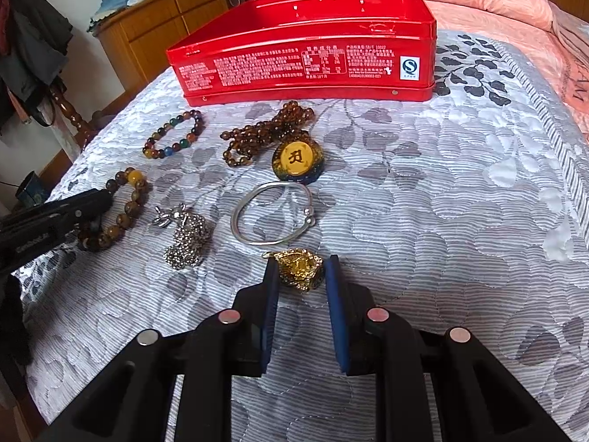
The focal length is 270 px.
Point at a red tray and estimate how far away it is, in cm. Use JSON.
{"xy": [362, 41], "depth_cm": 17.4}
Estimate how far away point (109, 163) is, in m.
0.236
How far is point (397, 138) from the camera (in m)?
0.176
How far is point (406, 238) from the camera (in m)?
0.128
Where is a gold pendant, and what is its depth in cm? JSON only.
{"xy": [301, 267], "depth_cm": 12.2}
